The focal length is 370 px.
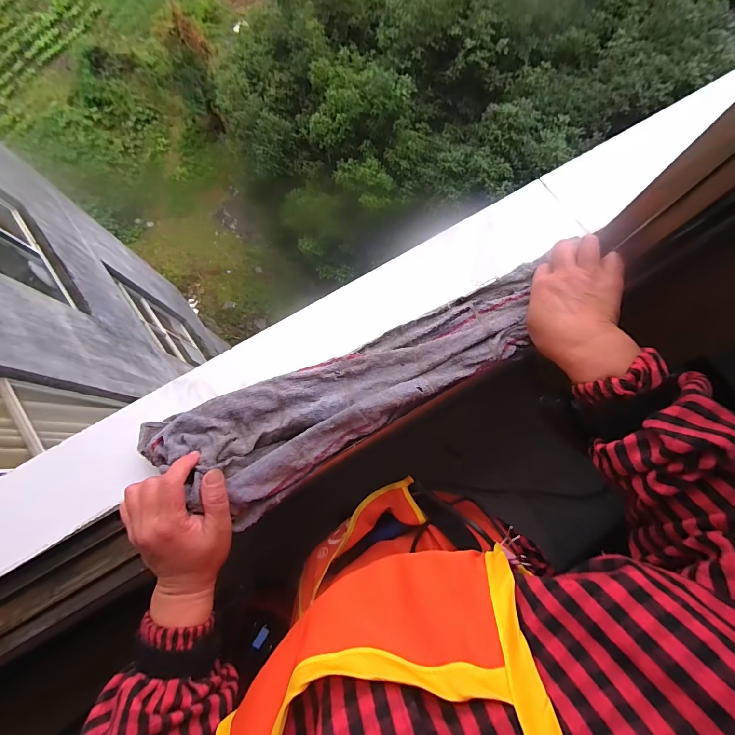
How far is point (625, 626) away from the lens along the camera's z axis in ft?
0.62

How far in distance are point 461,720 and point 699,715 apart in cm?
10.5

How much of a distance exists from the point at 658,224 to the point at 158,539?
19.47 inches

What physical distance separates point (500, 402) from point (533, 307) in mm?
991

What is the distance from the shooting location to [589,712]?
0.578 feet

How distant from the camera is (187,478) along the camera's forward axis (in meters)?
0.34

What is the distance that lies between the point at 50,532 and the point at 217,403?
237 mm

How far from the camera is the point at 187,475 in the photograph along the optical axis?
33.8cm

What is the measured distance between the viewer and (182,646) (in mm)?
321

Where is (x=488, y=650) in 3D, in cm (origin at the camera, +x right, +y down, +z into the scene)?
(7.0, 16.4, 21.4)

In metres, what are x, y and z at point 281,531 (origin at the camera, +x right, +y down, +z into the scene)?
(-0.254, 0.483, 1.088)

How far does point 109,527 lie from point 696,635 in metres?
0.48

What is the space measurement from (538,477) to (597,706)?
113.9 centimetres

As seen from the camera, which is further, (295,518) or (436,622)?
(295,518)

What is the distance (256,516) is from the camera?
371 millimetres

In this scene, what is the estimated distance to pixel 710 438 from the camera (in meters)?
0.25

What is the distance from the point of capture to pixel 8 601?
37.4 cm

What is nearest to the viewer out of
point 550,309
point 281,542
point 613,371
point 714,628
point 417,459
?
point 714,628

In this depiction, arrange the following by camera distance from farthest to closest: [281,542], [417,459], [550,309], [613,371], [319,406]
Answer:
[417,459]
[281,542]
[319,406]
[550,309]
[613,371]

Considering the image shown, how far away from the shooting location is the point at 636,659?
0.18m

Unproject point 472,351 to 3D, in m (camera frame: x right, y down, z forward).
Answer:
(0.111, -0.017, 0.388)

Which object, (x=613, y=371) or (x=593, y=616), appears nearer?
(x=593, y=616)
